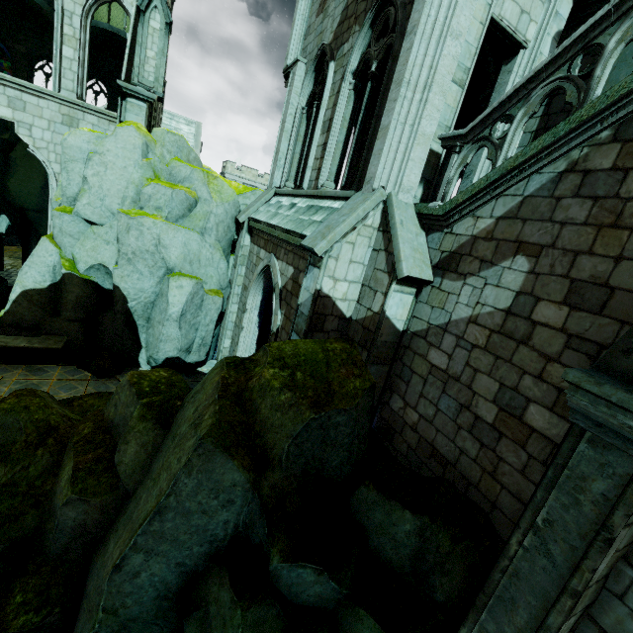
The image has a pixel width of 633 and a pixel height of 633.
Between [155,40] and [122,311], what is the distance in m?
9.45

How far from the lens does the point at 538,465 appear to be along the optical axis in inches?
163

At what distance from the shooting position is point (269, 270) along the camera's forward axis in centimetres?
1020

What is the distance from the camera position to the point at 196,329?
11.6 m

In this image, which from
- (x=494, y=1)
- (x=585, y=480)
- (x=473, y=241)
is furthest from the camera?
(x=494, y=1)

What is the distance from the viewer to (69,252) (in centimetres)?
1122

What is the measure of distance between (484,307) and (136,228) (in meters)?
10.3

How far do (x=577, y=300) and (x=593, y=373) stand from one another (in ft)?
6.81

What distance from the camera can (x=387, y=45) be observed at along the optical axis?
710 cm

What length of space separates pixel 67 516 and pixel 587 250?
818 centimetres

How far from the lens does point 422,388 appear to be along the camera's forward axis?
19.5 feet

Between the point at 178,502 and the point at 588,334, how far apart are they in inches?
212

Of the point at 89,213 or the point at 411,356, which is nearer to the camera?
the point at 411,356

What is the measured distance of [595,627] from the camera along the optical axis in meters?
2.75

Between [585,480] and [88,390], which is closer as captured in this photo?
[585,480]

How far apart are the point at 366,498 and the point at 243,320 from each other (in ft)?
26.5

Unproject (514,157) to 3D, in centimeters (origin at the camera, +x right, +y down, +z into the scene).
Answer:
(292, -234, 466)

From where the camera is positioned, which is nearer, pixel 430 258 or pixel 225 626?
pixel 225 626

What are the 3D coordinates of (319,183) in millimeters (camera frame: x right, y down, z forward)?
(98, -3753, 8930)

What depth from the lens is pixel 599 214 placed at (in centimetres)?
386

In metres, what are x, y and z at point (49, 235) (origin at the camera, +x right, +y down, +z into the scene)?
(-9.38, -2.84, 11.14)

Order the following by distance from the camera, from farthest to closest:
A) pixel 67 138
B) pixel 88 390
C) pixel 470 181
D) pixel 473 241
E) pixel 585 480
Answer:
pixel 67 138, pixel 88 390, pixel 470 181, pixel 473 241, pixel 585 480

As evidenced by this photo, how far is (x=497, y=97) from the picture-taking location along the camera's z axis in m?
6.96
